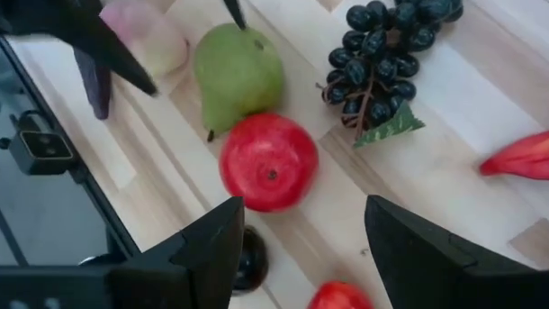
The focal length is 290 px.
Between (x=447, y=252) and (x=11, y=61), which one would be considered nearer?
(x=447, y=252)

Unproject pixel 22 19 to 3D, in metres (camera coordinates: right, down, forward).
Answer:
(-0.136, -0.073, 0.160)

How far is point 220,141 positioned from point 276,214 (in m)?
0.094

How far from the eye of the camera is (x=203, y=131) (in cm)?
31.0

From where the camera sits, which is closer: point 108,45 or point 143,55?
point 108,45

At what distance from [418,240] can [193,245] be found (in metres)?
0.054

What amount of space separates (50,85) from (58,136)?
0.083 metres

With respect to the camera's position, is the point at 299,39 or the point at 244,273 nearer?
the point at 244,273

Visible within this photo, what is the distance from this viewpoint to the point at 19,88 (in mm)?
411

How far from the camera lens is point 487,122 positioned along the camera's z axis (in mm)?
222

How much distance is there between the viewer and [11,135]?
13.80 inches

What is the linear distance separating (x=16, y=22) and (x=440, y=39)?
284 mm

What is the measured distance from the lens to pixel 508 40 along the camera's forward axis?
0.218 meters

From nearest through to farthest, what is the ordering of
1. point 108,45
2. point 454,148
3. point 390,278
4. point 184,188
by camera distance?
point 390,278
point 108,45
point 454,148
point 184,188

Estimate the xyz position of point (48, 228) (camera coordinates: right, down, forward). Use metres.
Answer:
(-0.303, 0.099, 0.393)

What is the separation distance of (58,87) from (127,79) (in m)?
0.268

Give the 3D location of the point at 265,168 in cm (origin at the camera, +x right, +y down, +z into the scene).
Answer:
(-0.7, 1.0, 21.2)

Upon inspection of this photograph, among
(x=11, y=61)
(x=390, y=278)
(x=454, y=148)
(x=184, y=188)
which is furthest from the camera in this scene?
(x=11, y=61)

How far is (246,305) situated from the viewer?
0.291m

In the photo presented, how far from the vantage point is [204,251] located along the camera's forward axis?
6.8cm

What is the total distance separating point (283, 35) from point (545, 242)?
27.1 cm

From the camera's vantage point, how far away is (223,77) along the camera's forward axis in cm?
22.8

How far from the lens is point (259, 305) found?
28.6 centimetres
